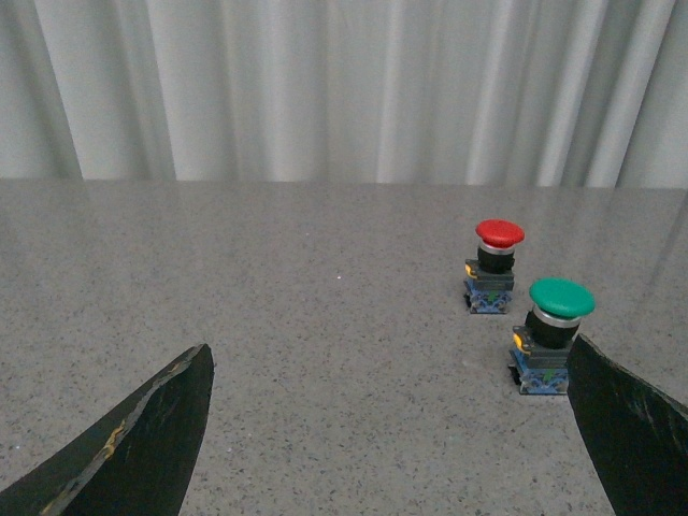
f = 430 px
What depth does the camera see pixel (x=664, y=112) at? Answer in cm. 62.2
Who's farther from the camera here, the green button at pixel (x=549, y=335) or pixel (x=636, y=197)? pixel (x=636, y=197)
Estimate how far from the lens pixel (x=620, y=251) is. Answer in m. 0.484
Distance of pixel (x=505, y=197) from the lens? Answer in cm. 63.8
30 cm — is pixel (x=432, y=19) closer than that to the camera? No.
